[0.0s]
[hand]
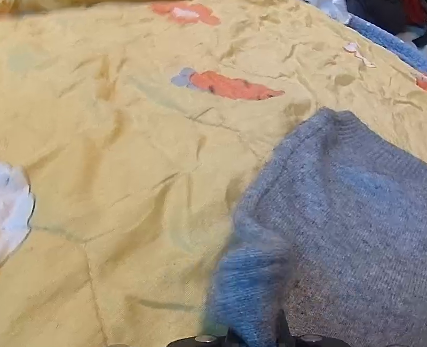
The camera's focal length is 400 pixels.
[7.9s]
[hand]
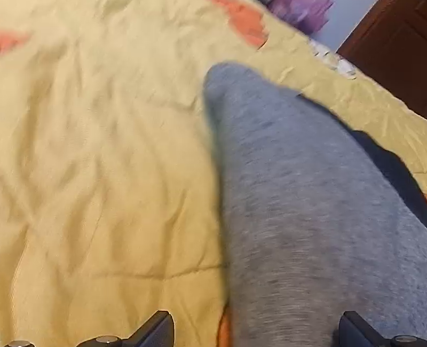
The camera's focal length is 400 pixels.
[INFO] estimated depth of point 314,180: 8 inches
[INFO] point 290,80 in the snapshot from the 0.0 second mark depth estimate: 16 inches
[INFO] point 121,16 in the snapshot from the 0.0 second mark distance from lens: 17 inches
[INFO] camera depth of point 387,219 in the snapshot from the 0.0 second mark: 9 inches
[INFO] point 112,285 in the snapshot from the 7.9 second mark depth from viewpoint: 6 inches
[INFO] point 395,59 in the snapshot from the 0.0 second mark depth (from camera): 26 inches
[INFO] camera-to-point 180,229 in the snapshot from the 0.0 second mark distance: 8 inches
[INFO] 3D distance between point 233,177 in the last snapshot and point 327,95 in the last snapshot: 13 inches
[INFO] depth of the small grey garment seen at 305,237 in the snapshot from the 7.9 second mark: 7 inches
